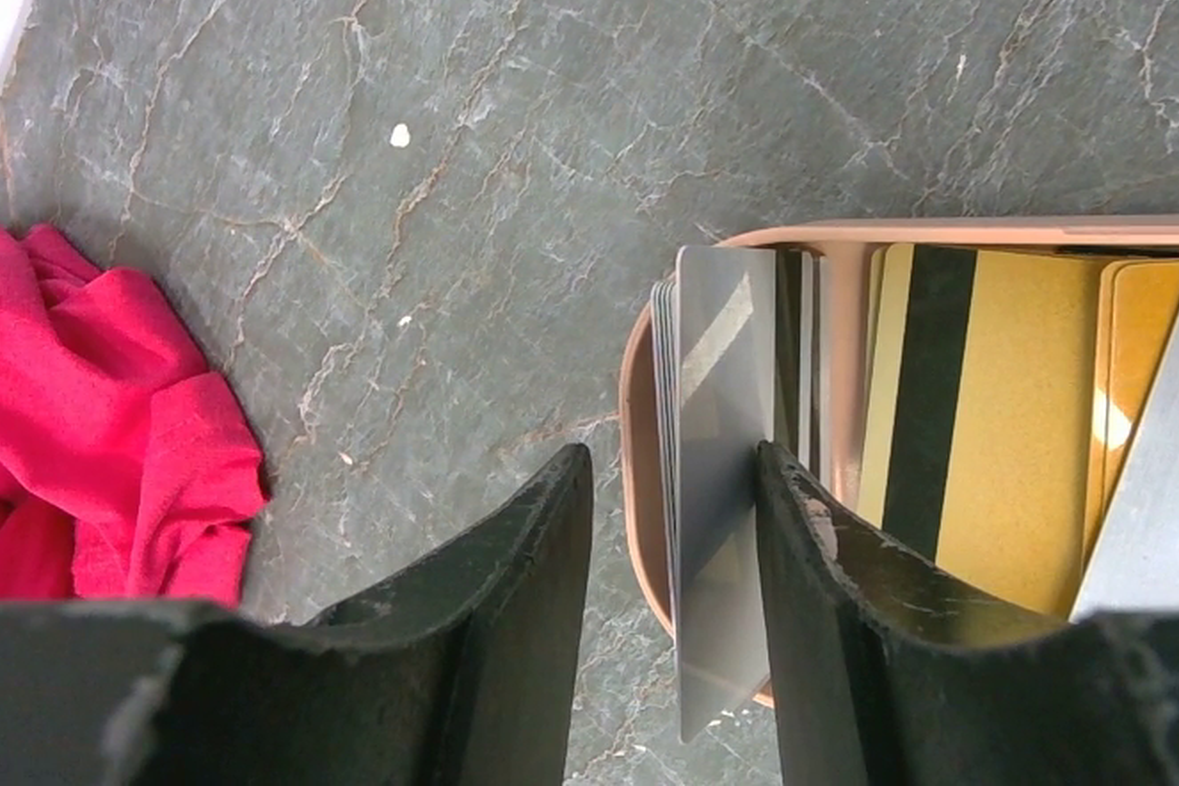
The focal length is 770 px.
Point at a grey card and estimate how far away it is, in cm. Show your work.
Position in the image: (722, 331)
Endpoints: (719, 712), (726, 248)
Size in the image = sqrt((726 - 719)^2 + (712 - 248)^2) = 464 px
True size: about 8.4 cm
Distance = focal length * true size / size in the image = 770 * 8.4 / 464 = 13.9 cm
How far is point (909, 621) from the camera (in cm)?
6.7
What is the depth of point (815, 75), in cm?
17.3
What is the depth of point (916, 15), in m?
0.162
